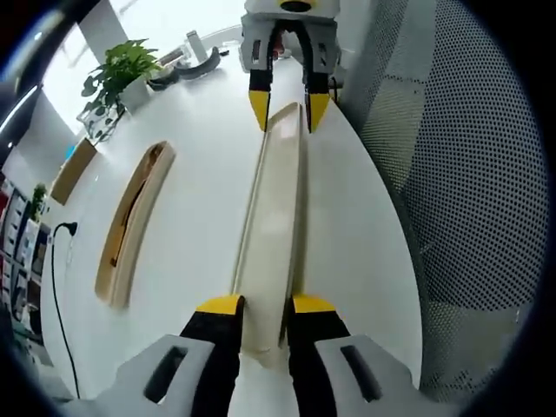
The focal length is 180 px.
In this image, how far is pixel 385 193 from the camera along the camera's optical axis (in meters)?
0.143

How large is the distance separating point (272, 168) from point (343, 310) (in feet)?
0.453

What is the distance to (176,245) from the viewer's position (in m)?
0.163

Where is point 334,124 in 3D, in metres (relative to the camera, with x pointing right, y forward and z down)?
(0.078, 0.199, -0.105)

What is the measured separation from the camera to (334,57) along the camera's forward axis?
124 millimetres

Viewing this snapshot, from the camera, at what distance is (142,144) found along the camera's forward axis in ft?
1.020

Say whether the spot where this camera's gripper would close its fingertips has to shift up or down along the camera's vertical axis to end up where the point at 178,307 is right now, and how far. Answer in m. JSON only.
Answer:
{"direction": "down", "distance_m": 0.036}

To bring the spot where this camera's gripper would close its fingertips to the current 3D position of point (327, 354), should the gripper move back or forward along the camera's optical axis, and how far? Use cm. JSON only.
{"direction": "back", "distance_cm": 7.7}

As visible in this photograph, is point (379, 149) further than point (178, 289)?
Yes

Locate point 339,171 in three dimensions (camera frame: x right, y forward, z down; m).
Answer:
(0.064, 0.164, -0.036)

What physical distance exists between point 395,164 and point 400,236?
89 millimetres

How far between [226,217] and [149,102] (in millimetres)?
761

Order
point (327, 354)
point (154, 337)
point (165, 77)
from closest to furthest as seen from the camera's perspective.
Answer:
point (327, 354) < point (154, 337) < point (165, 77)

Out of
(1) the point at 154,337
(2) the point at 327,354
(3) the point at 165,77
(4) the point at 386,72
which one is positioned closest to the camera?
(2) the point at 327,354

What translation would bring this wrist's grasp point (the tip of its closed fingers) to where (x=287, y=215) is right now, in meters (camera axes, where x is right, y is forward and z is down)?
(0.015, 0.016, -0.046)

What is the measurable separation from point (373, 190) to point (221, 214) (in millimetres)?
142

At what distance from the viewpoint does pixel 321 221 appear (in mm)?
144

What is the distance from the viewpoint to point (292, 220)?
0.138 metres

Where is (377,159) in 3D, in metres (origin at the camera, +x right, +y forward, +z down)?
(0.127, 0.189, -0.061)

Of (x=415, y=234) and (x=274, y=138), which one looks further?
(x=274, y=138)

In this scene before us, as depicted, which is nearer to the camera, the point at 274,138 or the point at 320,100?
the point at 320,100

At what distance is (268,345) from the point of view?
0.301ft

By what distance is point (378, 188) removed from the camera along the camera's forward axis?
0.147m

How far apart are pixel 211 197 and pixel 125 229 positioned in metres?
0.131

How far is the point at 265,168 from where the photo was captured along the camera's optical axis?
0.592 feet

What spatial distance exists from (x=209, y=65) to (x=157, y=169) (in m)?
0.494

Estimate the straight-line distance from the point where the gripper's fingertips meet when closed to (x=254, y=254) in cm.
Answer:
2.2
